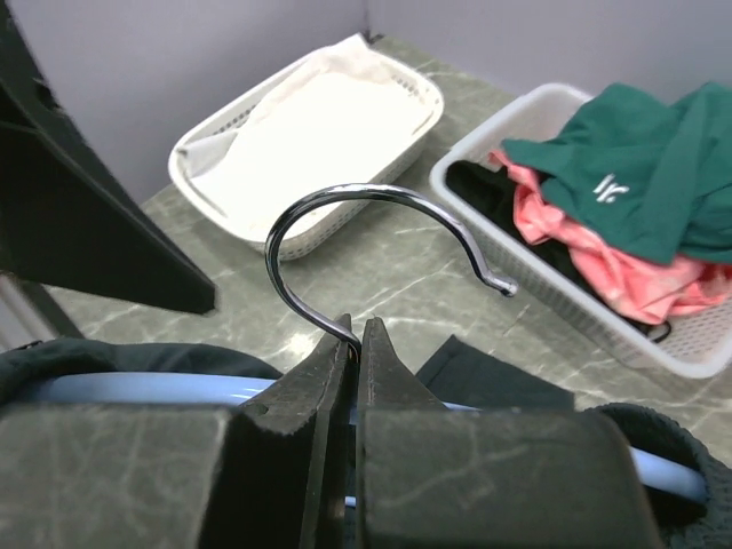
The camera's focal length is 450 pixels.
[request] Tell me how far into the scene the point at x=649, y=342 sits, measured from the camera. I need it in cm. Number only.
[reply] 41.0
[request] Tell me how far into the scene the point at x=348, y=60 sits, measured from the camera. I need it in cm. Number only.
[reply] 66.4
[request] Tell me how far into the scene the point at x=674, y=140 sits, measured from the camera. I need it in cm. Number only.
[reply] 47.7
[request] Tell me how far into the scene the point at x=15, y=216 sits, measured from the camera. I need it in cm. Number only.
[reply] 13.7
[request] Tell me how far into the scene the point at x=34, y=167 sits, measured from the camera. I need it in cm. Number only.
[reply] 12.7
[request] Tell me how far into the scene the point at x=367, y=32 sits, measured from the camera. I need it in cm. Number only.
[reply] 86.2
